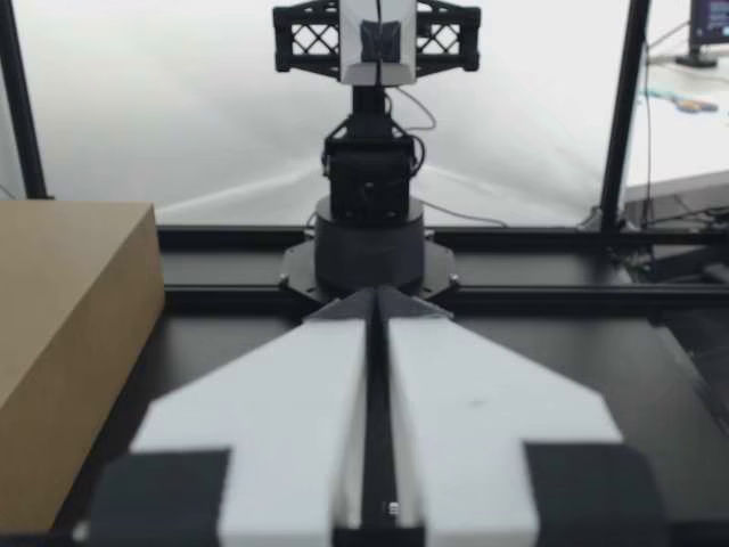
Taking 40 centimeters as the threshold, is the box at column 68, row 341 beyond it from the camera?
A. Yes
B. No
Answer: A. Yes
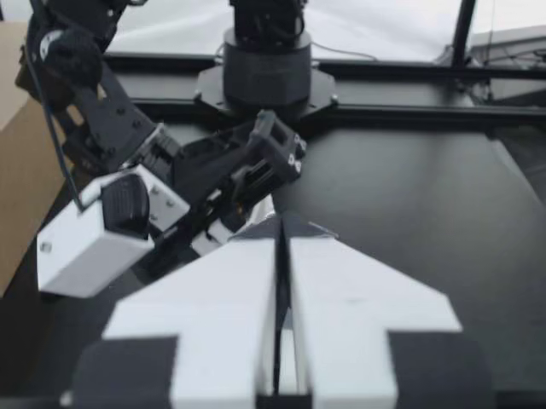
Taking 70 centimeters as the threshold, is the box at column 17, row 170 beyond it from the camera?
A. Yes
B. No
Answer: B. No
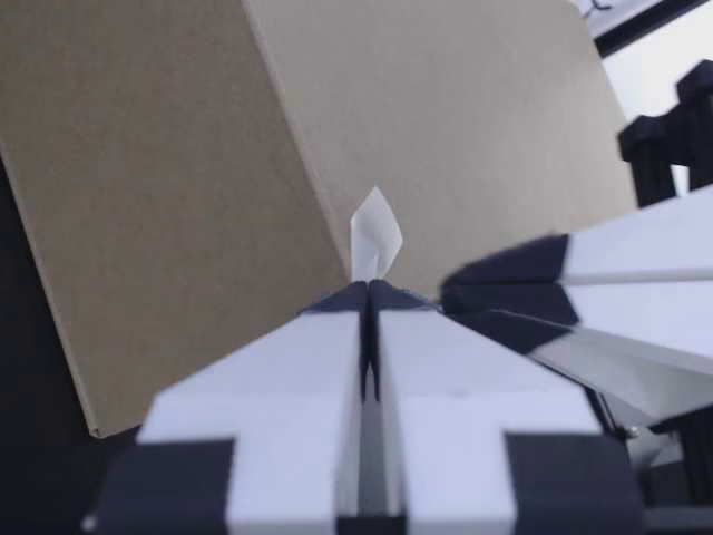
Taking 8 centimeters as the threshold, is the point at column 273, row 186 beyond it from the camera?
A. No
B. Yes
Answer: B. Yes
